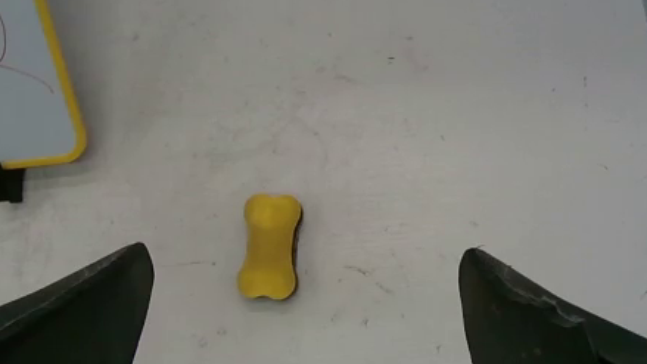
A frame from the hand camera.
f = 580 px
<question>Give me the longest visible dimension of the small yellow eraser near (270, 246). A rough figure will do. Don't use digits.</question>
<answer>Seventy millimetres.</answer>
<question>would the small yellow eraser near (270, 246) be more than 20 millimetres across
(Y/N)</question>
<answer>Y.</answer>
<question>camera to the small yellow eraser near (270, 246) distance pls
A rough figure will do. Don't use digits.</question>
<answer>Three hundred ninety-six millimetres.</answer>
